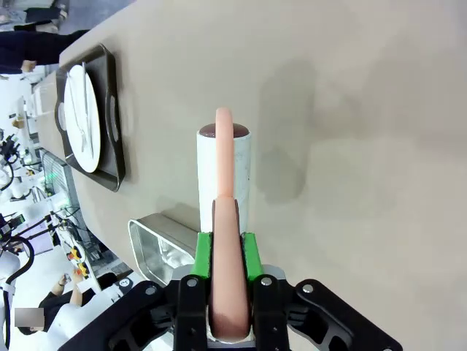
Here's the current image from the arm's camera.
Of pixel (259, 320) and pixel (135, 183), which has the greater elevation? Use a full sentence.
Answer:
The one that's higher is pixel (259, 320).
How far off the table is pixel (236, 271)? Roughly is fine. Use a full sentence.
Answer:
Relative to the table, the height of pixel (236, 271) is 16 cm.
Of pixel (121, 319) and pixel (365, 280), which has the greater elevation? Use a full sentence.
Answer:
The one that's higher is pixel (121, 319).
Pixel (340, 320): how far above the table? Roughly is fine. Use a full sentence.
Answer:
Pixel (340, 320) is 16 cm above the table.
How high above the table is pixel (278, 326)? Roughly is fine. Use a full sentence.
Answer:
Measured up from the table, pixel (278, 326) is at 17 cm.
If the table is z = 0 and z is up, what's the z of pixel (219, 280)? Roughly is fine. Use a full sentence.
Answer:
Pixel (219, 280) is 17 cm above the table.
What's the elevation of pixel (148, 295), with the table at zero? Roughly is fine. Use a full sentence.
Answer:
Relative to the table, the height of pixel (148, 295) is 19 cm.
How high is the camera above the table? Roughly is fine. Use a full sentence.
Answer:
The lens's height over the table is 23 cm.
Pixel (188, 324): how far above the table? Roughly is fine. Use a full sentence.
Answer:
Measured up from the table, pixel (188, 324) is at 19 cm.
